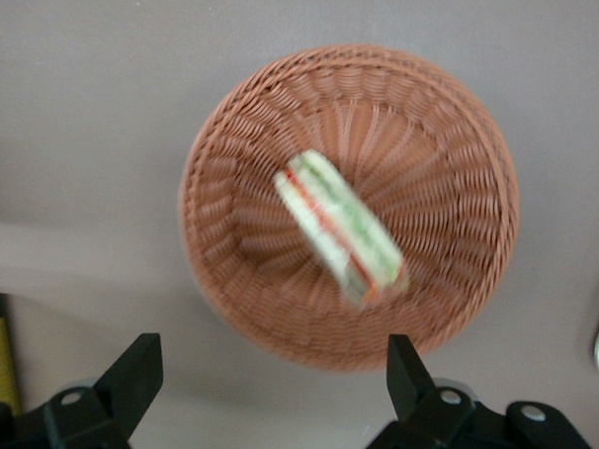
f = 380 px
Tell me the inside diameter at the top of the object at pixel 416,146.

27 cm.

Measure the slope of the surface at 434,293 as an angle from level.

54°.

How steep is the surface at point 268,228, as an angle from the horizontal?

9°.

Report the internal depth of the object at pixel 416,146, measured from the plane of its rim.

5 cm.

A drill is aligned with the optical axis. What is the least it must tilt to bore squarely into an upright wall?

72°.

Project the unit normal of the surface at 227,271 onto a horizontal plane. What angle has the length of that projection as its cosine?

26°.

